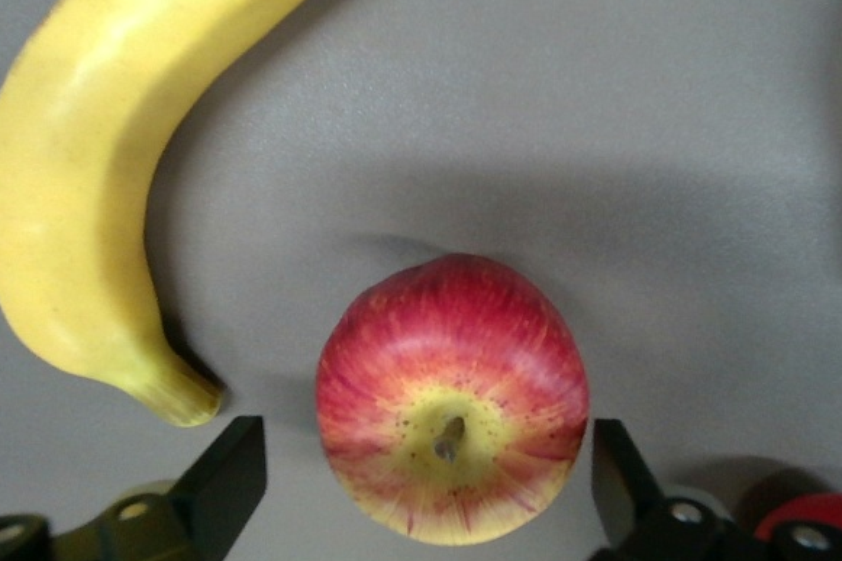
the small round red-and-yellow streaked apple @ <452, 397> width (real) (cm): 6.7
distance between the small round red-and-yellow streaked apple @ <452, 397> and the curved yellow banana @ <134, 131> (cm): 11.4
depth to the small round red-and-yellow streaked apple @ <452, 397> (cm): 12.9
